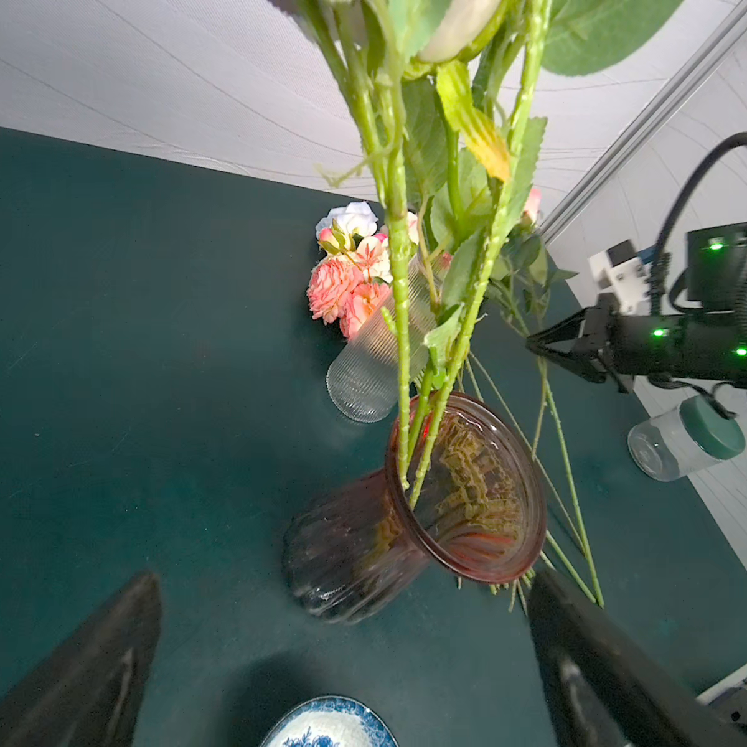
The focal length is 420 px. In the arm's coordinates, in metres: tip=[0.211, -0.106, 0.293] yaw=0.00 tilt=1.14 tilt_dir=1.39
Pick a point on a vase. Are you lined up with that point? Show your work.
Vase: at (360, 543)
Where the gripper would land if lowered vertically: (201, 662)
Error right in the picture ≈ 0.074 m
Error up in the picture ≈ 0.057 m
Picture right, in the arm's axes = (cos(yaw), sin(yaw)) = (cos(0.00), sin(0.00)) = (1.000, 0.000)
Picture up, in the arm's axes = (-sin(yaw), cos(yaw)) = (0.000, 1.000)
Move = error right × picture right + error up × picture up = 0.074 × (1.000, 0.000) + 0.057 × (0.000, 1.000) = (0.074, 0.057) m
Goal = tip + move = (0.211, -0.106) + (0.074, 0.057) = (0.285, -0.049) m
Distance to move = √(0.074² + 0.057²) = 0.093 m
Lined up (within 0.02 m)? 0.093 ≥ 0.02, so no
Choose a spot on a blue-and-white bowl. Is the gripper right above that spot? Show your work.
Blue-and-white bowl: at (327, 722)
Where the gripper would land if lowered vertically: (201, 662)
Error right in the picture ≈ 0.088 m
Error up in the picture ≈ -0.032 m
Picture right, in the arm's axes = (cos(yaw), sin(yaw)) = (cos(0.00), sin(0.00)) = (1.000, 0.000)
Picture up, in the arm's axes = (-sin(yaw), cos(yaw)) = (0.000, 1.000)
Move = error right × picture right + error up × picture up = 0.088 × (1.000, 0.000) + (-0.032) × (0.000, 1.000) = (0.088, -0.032) m
Goal = tip + move = (0.211, -0.106) + (0.088, -0.032) = (0.299, -0.138) m
Distance to move = √(0.088² + (-0.032)²) = 0.094 m
Lined up (within 0.02 m)? 0.094 ≥ 0.02, so no
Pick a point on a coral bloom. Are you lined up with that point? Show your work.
Coral bloom: at (357, 309)
Where the gripper would land if lowered vertically: (201, 662)
Error right in the picture ≈ 0.099 m
Error up in the picture ≈ 0.304 m
Picture right, in the arm's axes = (cos(yaw), sin(yaw)) = (cos(0.00), sin(0.00)) = (1.000, 0.000)
Picture up, in the arm's axes = (-sin(yaw), cos(yaw)) = (0.000, 1.000)
Move = error right × picture right + error up × picture up = 0.099 × (1.000, 0.000) + 0.304 × (0.000, 1.000) = (0.099, 0.304) m
Goal = tip + move = (0.211, -0.106) + (0.099, 0.304) = (0.310, 0.198) m
Distance to move = √(0.099² + 0.304²) = 0.320 m
Lined up (within 0.02 m)? 0.320 ≥ 0.02, so no
